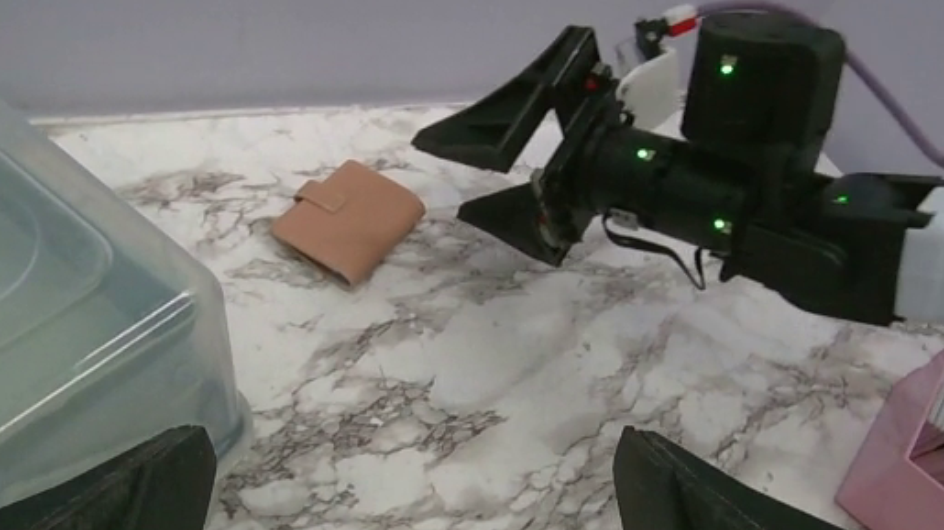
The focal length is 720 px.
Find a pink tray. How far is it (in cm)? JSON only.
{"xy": [888, 494], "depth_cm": 50.2}
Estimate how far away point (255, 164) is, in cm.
57.7
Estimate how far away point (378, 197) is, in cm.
56.1
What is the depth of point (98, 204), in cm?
24.7
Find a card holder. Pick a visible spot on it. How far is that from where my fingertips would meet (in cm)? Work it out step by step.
Where the fingertips would meet: pixel (411, 448), depth ≈ 14.9 cm
Card holder: pixel (354, 215), depth ≈ 54.5 cm
Ahead = object depth − fingertip depth = 54.5 − 14.9 = 39.6 cm
Right of the fingertips ≈ -6.1 cm
Down from the fingertips ≈ -12.6 cm
Straight-line distance = √(ahead² + right² + down²) = √(39.6² + (-6.1)² + (-12.6)²) = 42.0 cm
